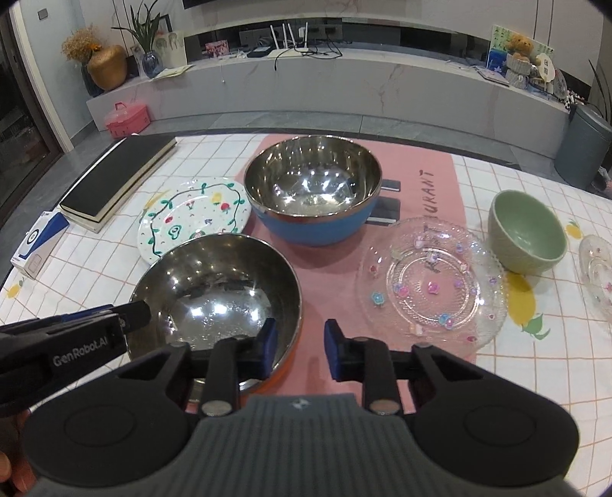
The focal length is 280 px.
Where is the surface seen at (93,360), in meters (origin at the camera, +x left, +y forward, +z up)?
(0.092, 0.097, -0.046)

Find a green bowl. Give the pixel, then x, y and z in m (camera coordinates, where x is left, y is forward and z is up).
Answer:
[526,231], at (-0.259, 0.254, 0.029)

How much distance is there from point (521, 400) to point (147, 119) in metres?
2.118

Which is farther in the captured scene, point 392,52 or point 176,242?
point 392,52

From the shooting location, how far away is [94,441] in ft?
0.119

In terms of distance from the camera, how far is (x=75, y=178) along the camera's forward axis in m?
1.366

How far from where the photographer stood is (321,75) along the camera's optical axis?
1.199 meters

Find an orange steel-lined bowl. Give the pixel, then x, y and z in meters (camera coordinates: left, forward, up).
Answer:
[218, 287], at (0.060, 0.202, -0.022)

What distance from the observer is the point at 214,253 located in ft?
0.668

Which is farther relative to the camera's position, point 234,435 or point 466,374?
point 466,374

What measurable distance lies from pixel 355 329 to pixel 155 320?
161 millimetres

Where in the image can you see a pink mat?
(417, 184)

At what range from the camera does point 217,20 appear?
1.224 metres

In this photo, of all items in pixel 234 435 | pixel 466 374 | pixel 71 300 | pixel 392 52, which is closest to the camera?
pixel 234 435

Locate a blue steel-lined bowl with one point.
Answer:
(314, 191)

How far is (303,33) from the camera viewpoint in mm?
1188

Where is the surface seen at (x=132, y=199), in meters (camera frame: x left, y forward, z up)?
(0.263, 0.387, 0.090)

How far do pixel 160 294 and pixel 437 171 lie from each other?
373mm

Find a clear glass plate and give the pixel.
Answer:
(432, 283)

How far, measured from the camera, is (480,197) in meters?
0.325

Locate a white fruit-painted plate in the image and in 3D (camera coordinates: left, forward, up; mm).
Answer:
[191, 220], at (134, 332, 45)

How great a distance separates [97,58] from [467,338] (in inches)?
95.14

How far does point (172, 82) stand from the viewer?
1367 mm
